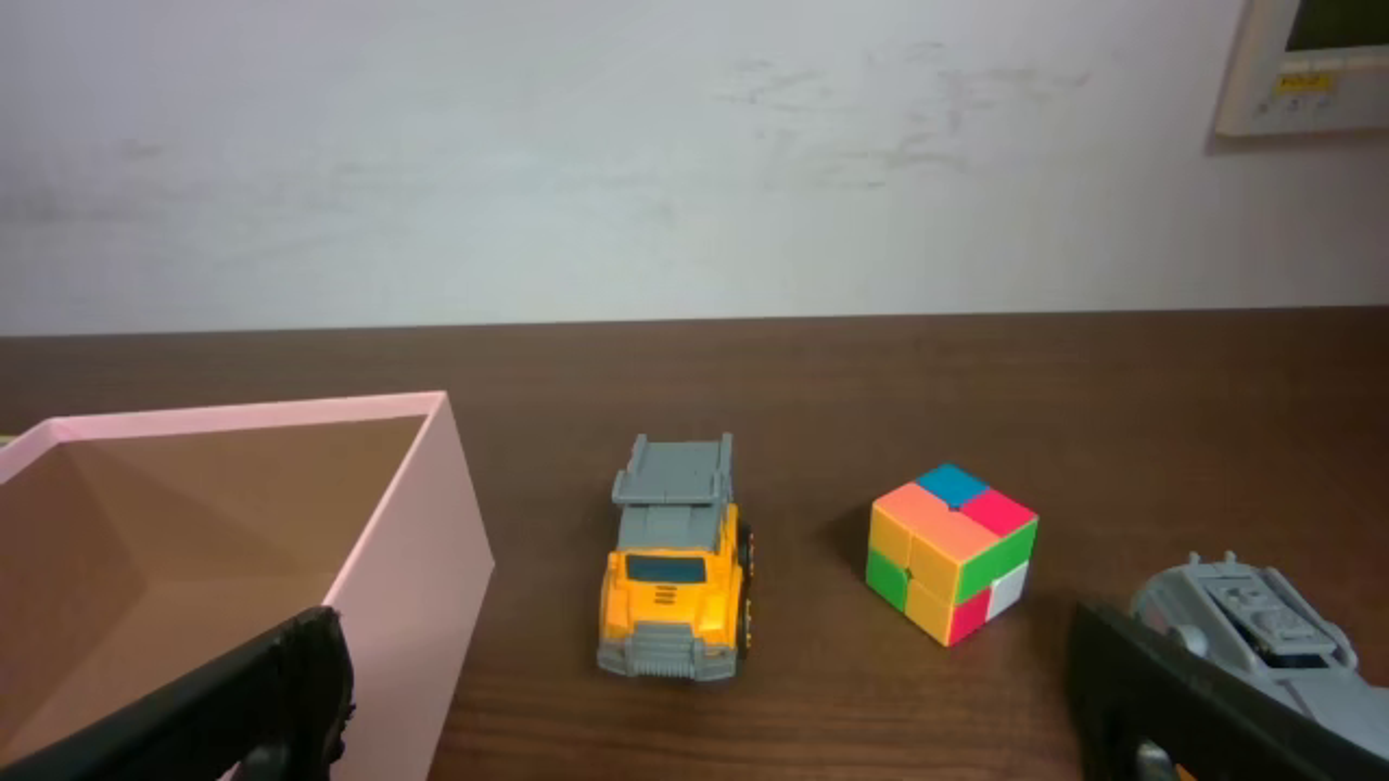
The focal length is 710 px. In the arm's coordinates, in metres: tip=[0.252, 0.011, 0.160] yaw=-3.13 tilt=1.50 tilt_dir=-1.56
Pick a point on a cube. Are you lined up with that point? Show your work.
Cube: pixel (951, 532)
Spot straight below the gripper: below the image
Offset right in the image: about 0.101 m
Offset up in the image: about 0.162 m
Image right, in the arm's axes = (cos(yaw), sin(yaw)) = (cos(-3.13), sin(-3.13)) = (-1.000, -0.012)
Image up, in the arm's axes = (-sin(yaw), cos(yaw)) = (0.012, -1.000)
Move = offset right * image right + offset up * image up = 0.101 * (-1.000, -0.012) + 0.162 * (0.012, -1.000) = (-0.099, -0.163) m
Goal = tip + move = (0.252, 0.011) + (-0.099, -0.163) = (0.153, -0.152) m
Length of the move = sqrt((-0.099)^2 + (-0.163)^2) = 0.191 m
Lined up (within 0.02 m)? 0.191 >= 0.02, so no
